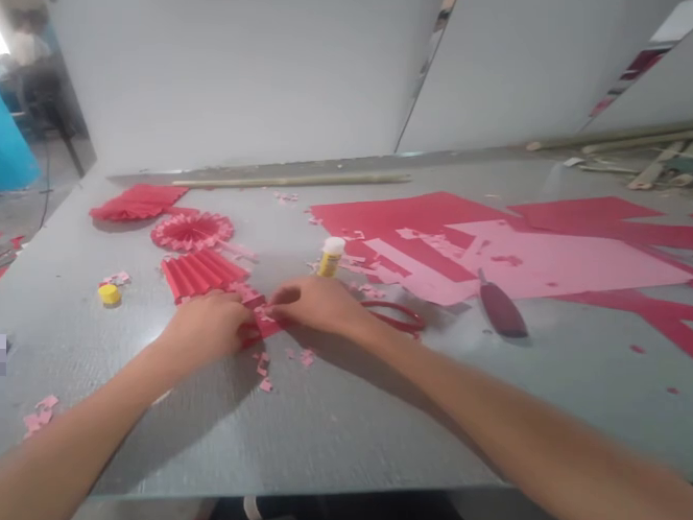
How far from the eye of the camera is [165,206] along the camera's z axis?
0.617 m

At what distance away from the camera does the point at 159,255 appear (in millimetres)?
488

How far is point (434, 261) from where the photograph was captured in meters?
0.598

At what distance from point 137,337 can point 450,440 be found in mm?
328

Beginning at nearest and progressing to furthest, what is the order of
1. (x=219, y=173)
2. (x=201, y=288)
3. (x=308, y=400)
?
1. (x=308, y=400)
2. (x=201, y=288)
3. (x=219, y=173)

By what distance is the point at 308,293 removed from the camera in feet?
1.269

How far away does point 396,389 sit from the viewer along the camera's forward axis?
0.379 meters

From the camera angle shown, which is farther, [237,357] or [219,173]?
[219,173]

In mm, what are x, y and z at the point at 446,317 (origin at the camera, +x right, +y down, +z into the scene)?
(109, 92, 492)

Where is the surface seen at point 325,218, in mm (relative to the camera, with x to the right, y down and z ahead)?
(-40, -107, 682)

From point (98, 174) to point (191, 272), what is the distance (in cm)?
65.8

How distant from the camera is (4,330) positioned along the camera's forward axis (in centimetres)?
30.7

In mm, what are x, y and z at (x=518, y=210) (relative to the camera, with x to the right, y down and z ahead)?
(295, -126, 813)

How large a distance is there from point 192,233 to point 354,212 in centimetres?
32.6

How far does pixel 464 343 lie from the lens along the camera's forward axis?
0.459 m

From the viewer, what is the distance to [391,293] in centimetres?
51.3

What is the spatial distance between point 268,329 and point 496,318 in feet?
0.866

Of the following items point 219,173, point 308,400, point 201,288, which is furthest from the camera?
point 219,173

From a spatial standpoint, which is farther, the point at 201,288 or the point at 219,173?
the point at 219,173

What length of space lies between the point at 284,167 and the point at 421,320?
0.655 m

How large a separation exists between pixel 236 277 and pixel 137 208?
0.340m

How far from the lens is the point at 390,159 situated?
1.035 m
